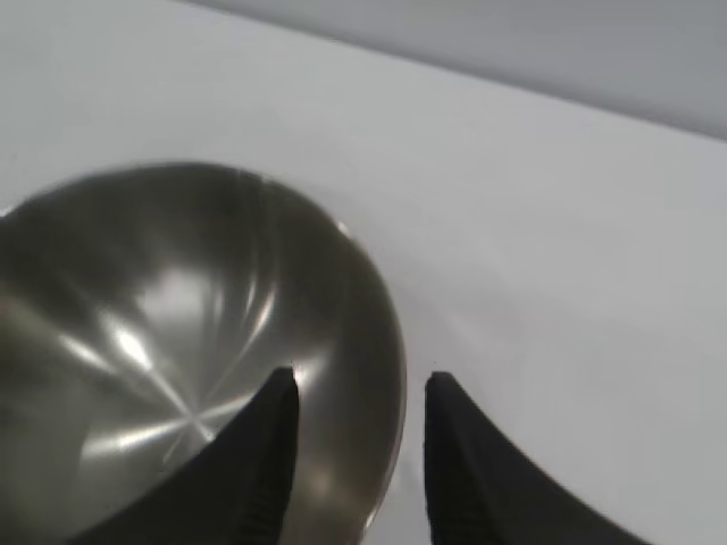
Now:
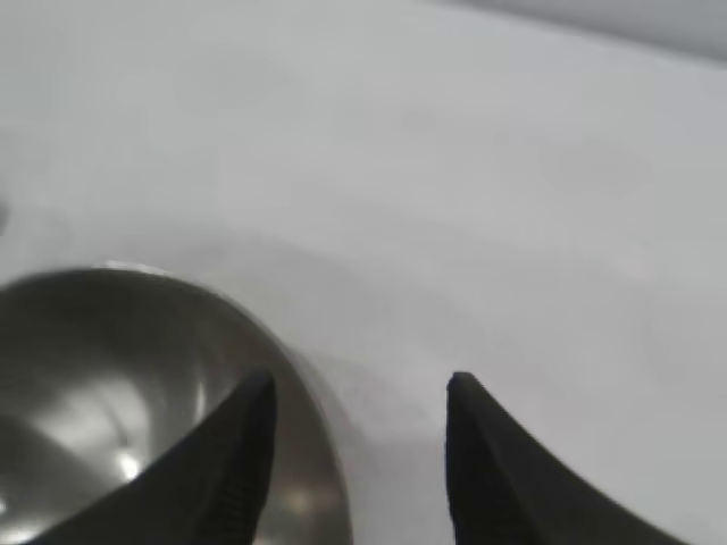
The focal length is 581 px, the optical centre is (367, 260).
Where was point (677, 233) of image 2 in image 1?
[529, 226]
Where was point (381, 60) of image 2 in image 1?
[284, 78]
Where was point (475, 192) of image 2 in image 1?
[363, 191]
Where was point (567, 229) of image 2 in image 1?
[439, 223]
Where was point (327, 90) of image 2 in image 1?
[234, 102]
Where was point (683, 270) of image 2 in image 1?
[532, 257]
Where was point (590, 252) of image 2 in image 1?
[457, 242]
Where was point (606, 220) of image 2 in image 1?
[471, 216]
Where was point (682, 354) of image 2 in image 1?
[529, 324]
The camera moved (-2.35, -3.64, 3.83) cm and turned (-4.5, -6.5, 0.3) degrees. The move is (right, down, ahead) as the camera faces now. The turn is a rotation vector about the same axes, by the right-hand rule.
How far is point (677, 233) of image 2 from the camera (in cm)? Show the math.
In image 1: (529, 226)
Lens distortion: small
Without the rotation = (529, 226) rotated by (4.5, 6.5, -0.3) degrees = (604, 177)
Shift in x = 604 - 677 = -73 px
Pixels from centre = 604 - 367 = 237 px
Depth = (focal length * move right - pixels from centre * move ahead) / shift = (581 * (-2.35) - 237 * 3.83) / (-73) = (-1365.35 - 907.71) / (-73) = -2273.06 / (-73) = 31.1 cm
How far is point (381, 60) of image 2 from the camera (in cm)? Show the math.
In image 1: (284, 78)
Lens distortion: small
Without the rotation = (284, 78) rotated by (4.5, 6.5, -0.3) degrees = (348, 29)
Shift in x = 348 - 381 = -33 px
Pixels from centre = 348 - 367 = -19 px
Depth = (focal length * move right - pixels from centre * move ahead) / shift = (581 * (-2.35) - (-19) * 3.83) / (-33) = (-1365.35 - (-72.77)) / (-33) = -1292.58 / (-33) = 39.2 cm
